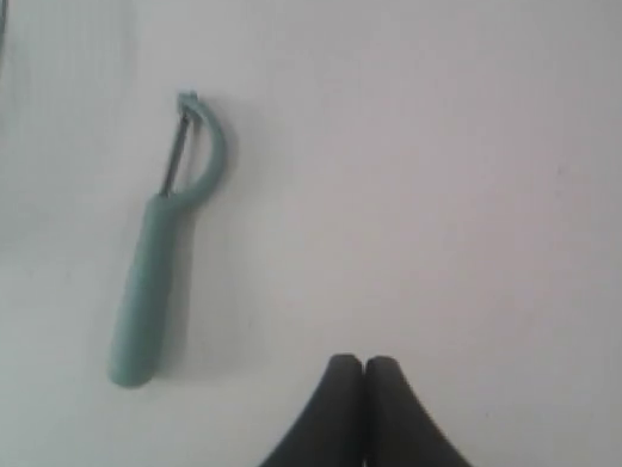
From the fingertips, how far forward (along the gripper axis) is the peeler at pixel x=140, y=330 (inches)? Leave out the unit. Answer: 6.2
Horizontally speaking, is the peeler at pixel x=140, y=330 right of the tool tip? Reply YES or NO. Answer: NO
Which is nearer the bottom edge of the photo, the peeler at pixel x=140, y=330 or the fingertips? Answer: the fingertips
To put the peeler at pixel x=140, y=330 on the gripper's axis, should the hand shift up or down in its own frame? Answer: down
